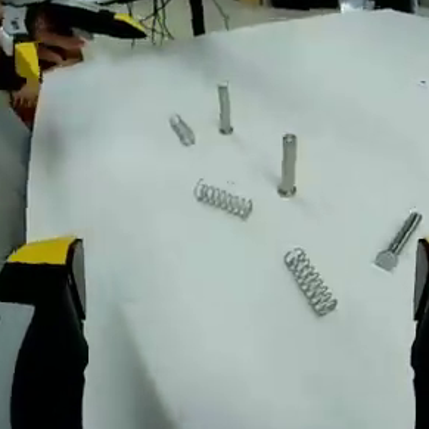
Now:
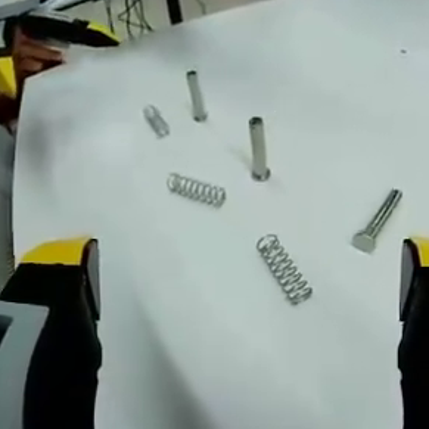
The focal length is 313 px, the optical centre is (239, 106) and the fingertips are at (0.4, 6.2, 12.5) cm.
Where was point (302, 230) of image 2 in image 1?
[328, 247]
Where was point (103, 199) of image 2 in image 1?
[125, 203]
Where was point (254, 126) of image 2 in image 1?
[287, 142]
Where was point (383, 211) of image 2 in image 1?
[403, 232]
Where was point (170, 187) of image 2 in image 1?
[197, 196]
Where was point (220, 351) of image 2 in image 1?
[246, 361]
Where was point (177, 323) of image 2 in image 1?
[201, 331]
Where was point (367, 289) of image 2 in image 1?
[387, 305]
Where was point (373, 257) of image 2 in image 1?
[394, 274]
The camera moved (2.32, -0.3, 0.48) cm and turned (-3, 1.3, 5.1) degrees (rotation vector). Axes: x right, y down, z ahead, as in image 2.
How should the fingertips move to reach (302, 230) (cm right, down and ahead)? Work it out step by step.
In image 1: (328, 247)
Lens distortion: too large to triangulate
Depth by eye ~ 21.3 cm
Right of the camera ~ 4.6 cm
Down from the camera ~ 9.1 cm
From the fingertips = (right, down, depth) - fingertips = (4.6, 9.1, 21.3) - (0.4, 6.2, 12.5) = (4.2, 2.9, 8.8) cm
Would the fingertips close on that exact spot? no
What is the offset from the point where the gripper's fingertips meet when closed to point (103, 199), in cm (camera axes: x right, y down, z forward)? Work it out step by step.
In image 1: (125, 203)
Lens distortion: too large to triangulate
Depth by eye ~ 25.9 cm
Right of the camera ~ -12.5 cm
Down from the camera ~ 8.6 cm
From the fingertips = (right, down, depth) - fingertips = (-12.5, 8.6, 25.9) - (0.4, 6.2, 12.5) = (-12.9, 2.4, 13.4) cm
Would the fingertips close on that exact spot? no
